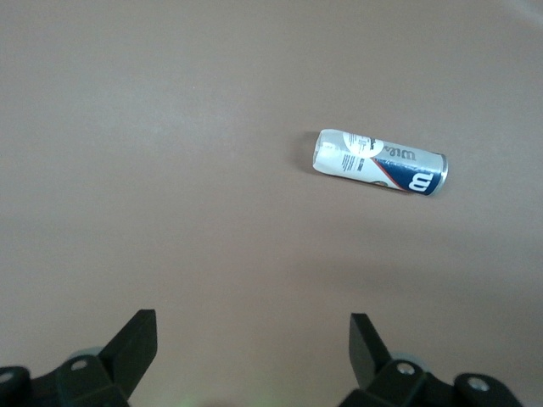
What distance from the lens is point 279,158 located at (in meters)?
0.602

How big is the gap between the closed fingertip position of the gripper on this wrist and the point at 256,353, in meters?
0.538

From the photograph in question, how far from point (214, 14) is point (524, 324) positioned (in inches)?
32.60

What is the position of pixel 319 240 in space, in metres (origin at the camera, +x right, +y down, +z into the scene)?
(0.086, 0.063, 0.622)

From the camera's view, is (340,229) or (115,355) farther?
(340,229)

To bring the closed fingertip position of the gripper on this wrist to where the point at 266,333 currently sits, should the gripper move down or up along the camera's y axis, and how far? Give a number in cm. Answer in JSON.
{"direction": "down", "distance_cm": 18.7}

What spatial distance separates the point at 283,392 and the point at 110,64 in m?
0.707

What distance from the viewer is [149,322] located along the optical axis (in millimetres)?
143

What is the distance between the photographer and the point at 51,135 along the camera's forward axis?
1.954 ft

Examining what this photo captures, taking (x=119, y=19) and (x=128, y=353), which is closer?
(x=128, y=353)

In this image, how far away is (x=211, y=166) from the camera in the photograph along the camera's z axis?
60.3cm

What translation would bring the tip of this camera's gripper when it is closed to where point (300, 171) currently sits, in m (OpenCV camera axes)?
(0.059, -0.127, 0.441)

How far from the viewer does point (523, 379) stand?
2.156 feet

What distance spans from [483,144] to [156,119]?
0.597 meters

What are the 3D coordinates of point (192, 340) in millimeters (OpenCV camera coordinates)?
(-162, 264, 648)

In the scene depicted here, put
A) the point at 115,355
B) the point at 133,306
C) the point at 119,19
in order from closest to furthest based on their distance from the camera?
1. the point at 115,355
2. the point at 119,19
3. the point at 133,306

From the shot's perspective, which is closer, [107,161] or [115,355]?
[115,355]

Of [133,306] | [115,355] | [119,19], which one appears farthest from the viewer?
[133,306]

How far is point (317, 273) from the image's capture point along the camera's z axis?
0.631 metres

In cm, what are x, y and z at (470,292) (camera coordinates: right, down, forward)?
(38.3, 16.6, 63.6)

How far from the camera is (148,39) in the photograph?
573mm

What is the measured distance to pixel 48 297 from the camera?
2.089 feet

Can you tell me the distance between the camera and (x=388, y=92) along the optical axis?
0.586 metres

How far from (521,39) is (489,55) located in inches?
2.26

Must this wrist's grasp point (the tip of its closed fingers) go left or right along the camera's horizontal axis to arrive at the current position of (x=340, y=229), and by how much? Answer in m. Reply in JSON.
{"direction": "right", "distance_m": 0.136}

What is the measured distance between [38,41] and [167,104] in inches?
9.75

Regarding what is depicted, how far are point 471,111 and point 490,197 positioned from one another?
0.542 feet
